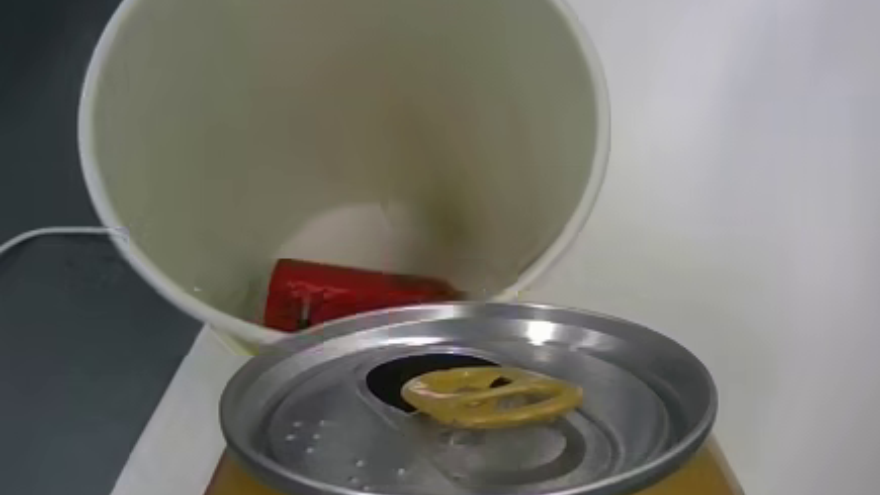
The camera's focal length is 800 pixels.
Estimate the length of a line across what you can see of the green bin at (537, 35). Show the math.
Actual size ≈ 20.3 cm
Edges: (84, 172), (592, 54)
Apparent size = √((592 − 84)² + (172 − 54)²) = 522 px
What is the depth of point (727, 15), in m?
0.64
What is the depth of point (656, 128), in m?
0.60
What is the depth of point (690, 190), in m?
0.58
